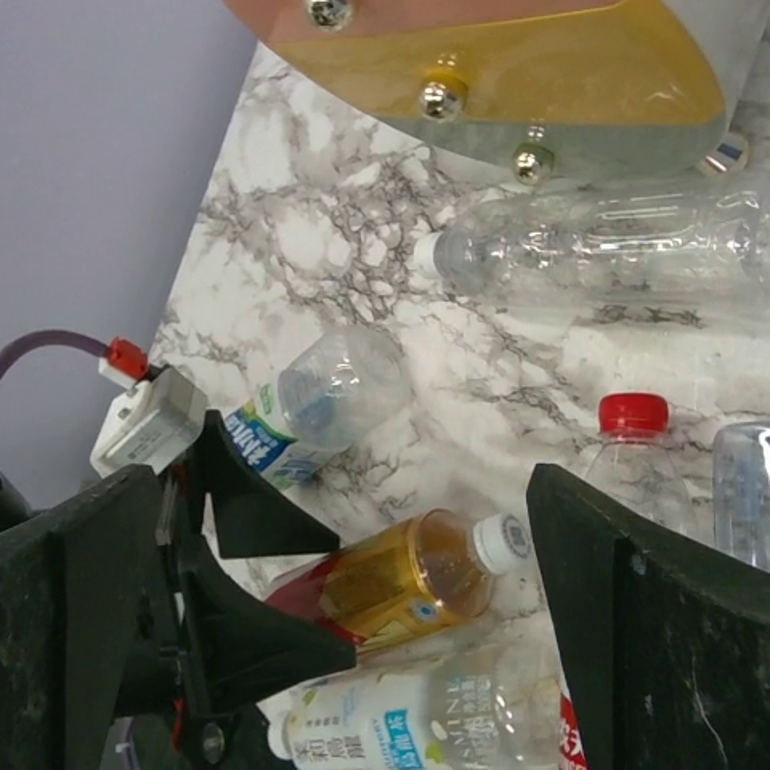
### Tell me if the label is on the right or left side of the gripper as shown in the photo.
left

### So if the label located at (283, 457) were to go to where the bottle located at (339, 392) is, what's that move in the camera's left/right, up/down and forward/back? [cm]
right 4.1 cm, up 4.6 cm, back 3.5 cm

